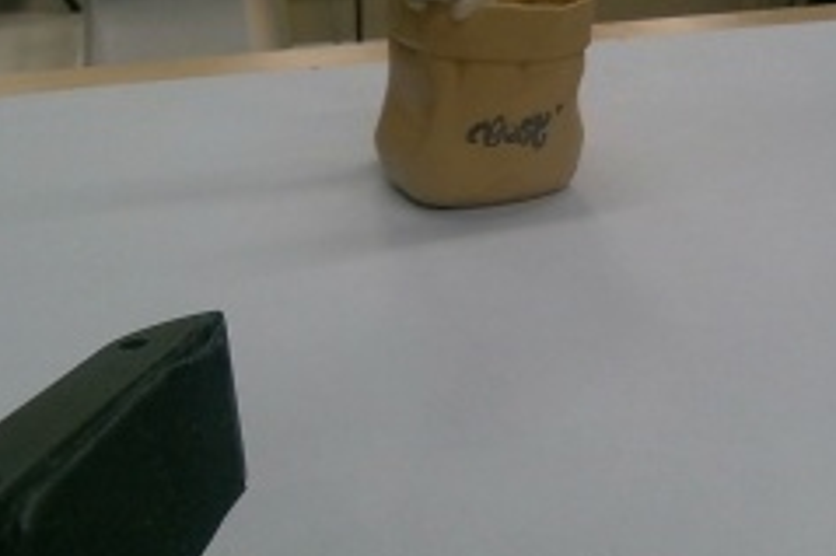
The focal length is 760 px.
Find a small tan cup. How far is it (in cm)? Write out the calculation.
Location: (480, 113)
Edges: (391, 78), (575, 93)
Apparent size = √((575 − 391)² + (93 − 78)²) = 185 px
Physical size ≈ 7.0 cm
Depth = focal length × physical size / apparent size = 760 × 7.0 / 185 = 28.8 cm
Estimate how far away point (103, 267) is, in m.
0.26
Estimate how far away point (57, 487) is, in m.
0.06
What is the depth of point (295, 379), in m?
0.22
